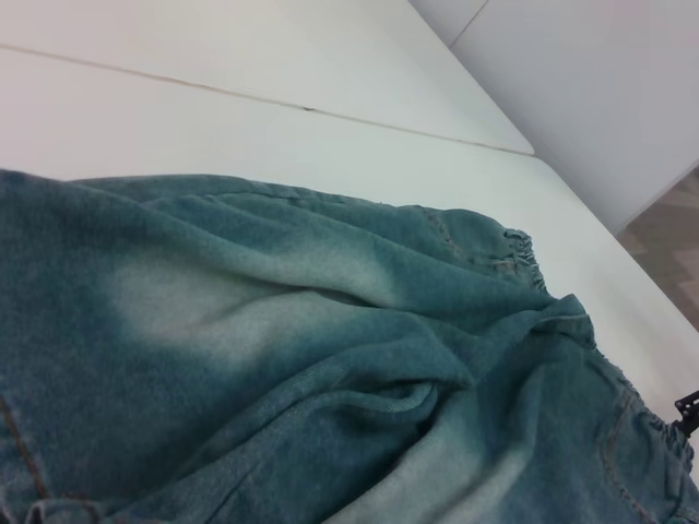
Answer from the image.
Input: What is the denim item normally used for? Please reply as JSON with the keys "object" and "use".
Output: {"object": "denim garment", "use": "being worn as clothing"}
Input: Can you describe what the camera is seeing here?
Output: A crumpled blue-green denim garment with faded patches and gathered, elastic-looking edges lies on a white surface. A thin seam line runs across the surface behind it, and a plain pale panel stands beyond its edge. A small black object is just visible at the right side of the view.
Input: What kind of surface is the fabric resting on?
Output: It is resting on a flat white surface with a thin seam line across it.
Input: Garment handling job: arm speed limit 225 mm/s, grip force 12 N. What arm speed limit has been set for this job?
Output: 225 mm/s
Input: How far off is the wrinkled denim @ (274,361) from point (59,429) (inches)?
Output: About 4.1 in, straight-line.
Input: Estimate how far from the lens point (59,429) is. Report lengths in inches.
Output: Roughly 9.6 in.
Input: ok so point (548,440) and the wrinkled denim @ (274,361), which one is further away from the camera in this shot
Output: Looks like point (548,440).
